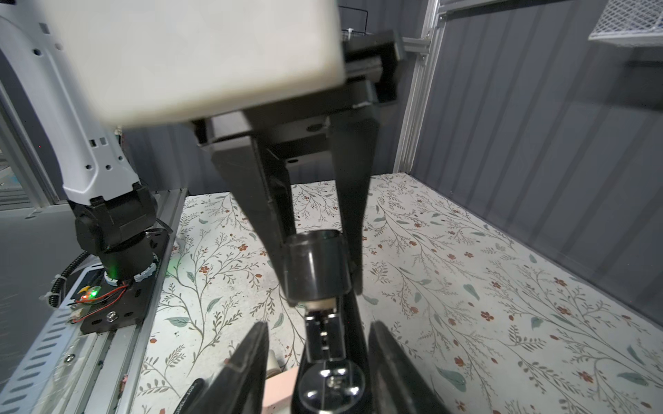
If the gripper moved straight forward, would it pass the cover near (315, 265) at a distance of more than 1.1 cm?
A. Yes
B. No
A. Yes
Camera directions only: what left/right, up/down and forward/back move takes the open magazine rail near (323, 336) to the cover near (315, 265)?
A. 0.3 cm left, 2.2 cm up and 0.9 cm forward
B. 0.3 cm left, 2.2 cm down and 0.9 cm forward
A. 0.3 cm left, 2.2 cm up and 0.9 cm forward
